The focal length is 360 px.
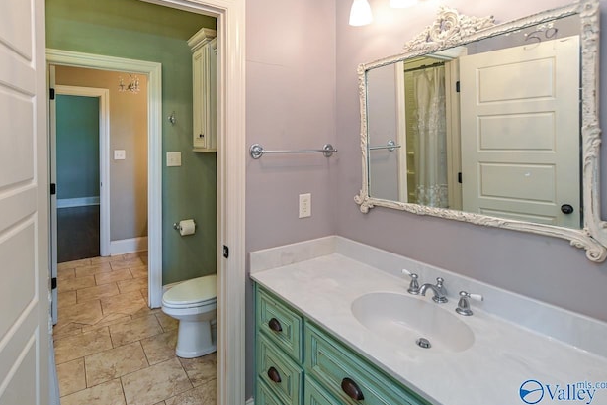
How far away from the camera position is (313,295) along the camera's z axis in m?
1.41

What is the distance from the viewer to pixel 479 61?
1.27 m

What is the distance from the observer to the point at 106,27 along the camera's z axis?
2.70 meters

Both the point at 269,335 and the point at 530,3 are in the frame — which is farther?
the point at 269,335

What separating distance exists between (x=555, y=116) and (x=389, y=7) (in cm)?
85

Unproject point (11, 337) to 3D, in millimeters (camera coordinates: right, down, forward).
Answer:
(-681, 313, 819)

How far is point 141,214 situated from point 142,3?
2.75m

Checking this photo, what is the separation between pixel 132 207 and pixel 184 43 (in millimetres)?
2481

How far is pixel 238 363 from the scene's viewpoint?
1.66m

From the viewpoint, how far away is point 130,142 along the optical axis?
4.60 metres

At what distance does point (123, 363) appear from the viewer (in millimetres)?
2289

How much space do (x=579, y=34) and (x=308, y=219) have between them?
49.8 inches

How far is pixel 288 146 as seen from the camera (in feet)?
5.72

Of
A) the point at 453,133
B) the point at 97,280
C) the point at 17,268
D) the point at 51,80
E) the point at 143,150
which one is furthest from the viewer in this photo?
the point at 143,150

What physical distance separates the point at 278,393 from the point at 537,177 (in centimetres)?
127

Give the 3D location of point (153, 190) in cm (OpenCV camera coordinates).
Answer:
(-129, -10, 304)

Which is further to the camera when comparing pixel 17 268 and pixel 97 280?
pixel 97 280

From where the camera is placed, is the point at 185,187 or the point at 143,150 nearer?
the point at 185,187

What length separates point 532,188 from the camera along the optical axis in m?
1.15

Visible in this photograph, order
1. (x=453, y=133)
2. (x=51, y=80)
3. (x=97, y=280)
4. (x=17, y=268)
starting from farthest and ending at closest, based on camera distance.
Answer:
(x=97, y=280)
(x=51, y=80)
(x=453, y=133)
(x=17, y=268)

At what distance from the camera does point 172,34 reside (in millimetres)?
2996

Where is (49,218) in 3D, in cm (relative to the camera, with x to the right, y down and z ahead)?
(-191, 12, 266)

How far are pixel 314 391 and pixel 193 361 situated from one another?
4.53 ft
